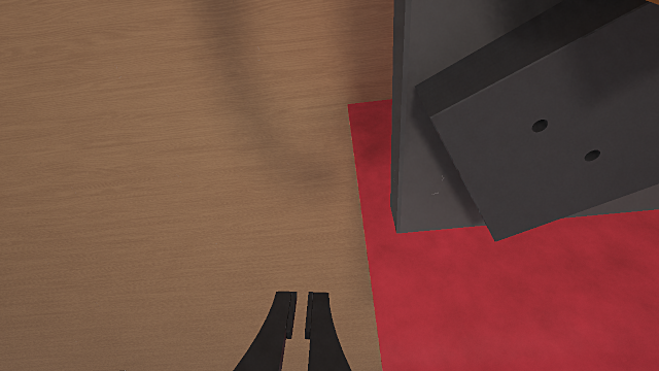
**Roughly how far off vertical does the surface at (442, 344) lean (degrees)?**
approx. 0°

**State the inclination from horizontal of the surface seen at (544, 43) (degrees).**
approx. 90°

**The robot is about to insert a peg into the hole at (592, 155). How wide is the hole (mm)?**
approx. 6 mm

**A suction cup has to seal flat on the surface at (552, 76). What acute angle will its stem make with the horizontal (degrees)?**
approx. 90°

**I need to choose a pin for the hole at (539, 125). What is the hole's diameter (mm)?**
approx. 6 mm

